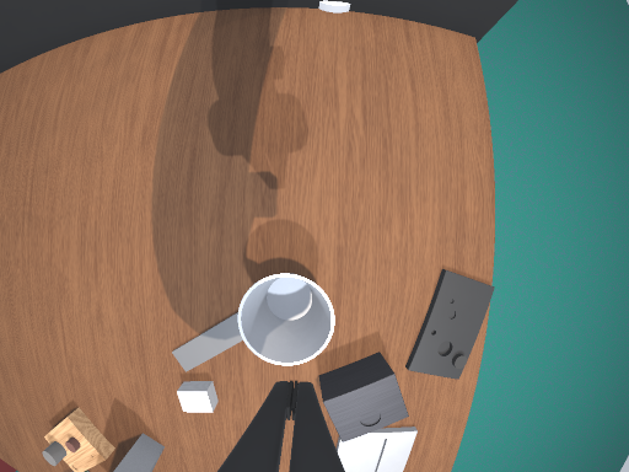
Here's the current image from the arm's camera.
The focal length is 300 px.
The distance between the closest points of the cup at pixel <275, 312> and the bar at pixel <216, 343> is 20 mm.
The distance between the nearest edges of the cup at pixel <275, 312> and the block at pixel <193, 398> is 125 mm.
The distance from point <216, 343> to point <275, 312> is 89 mm.
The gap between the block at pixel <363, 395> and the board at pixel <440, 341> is 26 mm.
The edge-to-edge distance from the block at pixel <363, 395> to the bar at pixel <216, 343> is 98 mm.
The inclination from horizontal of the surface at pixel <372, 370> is 90 degrees.
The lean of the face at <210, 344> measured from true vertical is 90 degrees.
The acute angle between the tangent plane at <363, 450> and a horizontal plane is 0 degrees.
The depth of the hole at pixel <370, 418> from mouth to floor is 3 mm.
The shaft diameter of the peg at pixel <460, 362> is 20 mm.
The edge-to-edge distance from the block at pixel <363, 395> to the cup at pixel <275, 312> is 73 mm.
